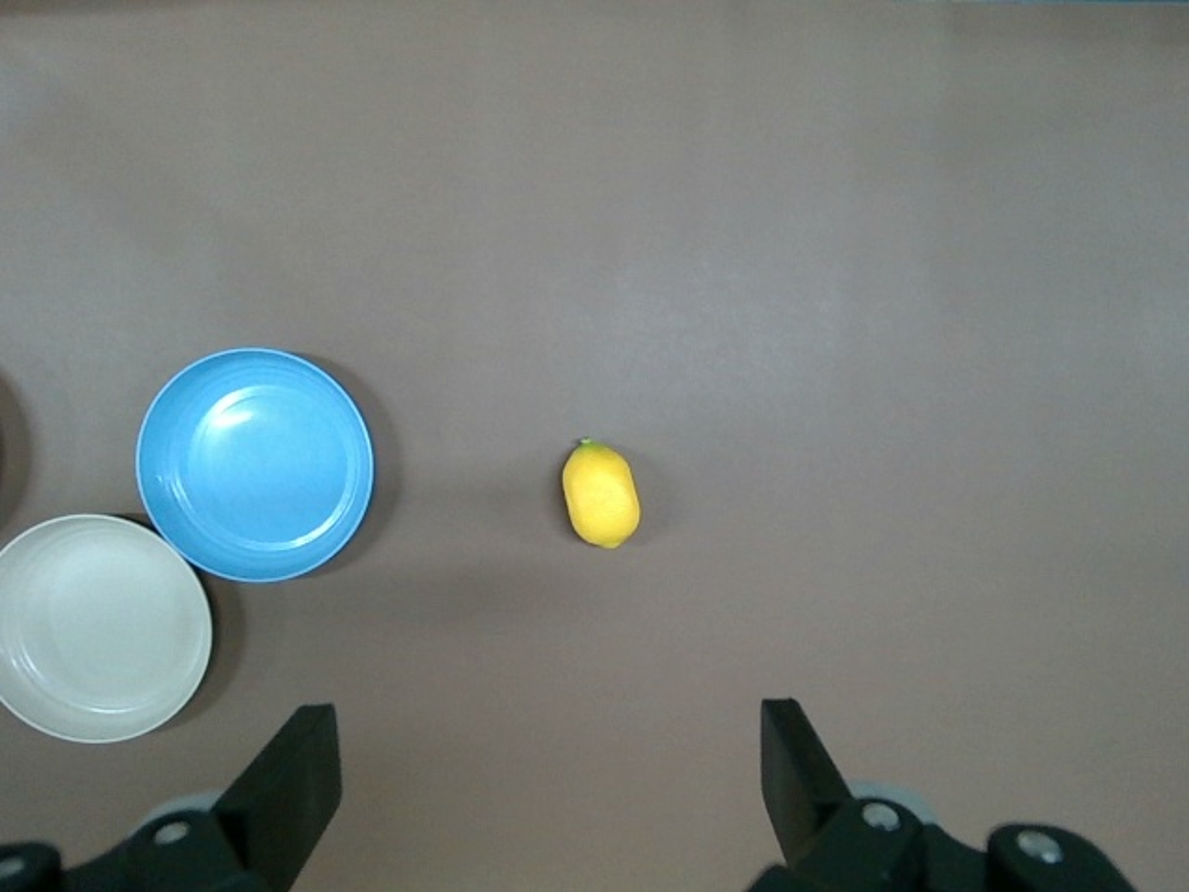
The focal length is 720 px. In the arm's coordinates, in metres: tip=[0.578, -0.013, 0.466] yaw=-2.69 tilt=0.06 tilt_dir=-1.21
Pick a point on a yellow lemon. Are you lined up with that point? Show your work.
Yellow lemon: at (597, 474)
Going straight down, the gripper lands at: (577, 492)
Offset right in the picture ≈ 0.016 m
Offset up in the picture ≈ 0.015 m
Picture right, in the arm's axes = (cos(yaw), sin(yaw)) = (cos(-2.69), sin(-2.69)) = (-0.900, -0.436)
Picture up, in the arm's axes = (-sin(yaw), cos(yaw)) = (0.436, -0.900)
Move = offset right * picture right + offset up * picture up = 0.016 * (-0.900, -0.436) + 0.015 * (0.436, -0.900) = (-0.008, -0.020) m
Goal = tip + move = (0.578, -0.013) + (-0.008, -0.020) = (0.570, -0.033) m
Length of the move = sqrt((-0.008)^2 + (-0.020)^2) = 0.022 m
Lined up (within 0.02 m)? 0.022 >= 0.02, so no
